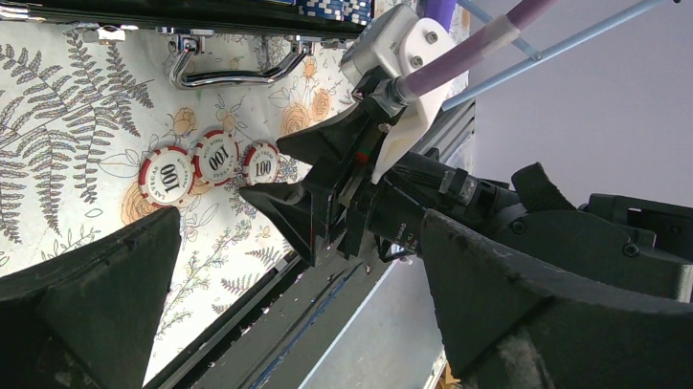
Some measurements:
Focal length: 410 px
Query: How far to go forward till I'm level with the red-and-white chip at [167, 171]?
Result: I'd say 80 mm.
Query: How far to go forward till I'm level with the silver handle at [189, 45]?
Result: I'd say 109 mm.
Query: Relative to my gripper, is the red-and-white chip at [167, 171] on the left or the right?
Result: The answer is left.
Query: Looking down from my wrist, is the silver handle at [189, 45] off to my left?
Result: yes
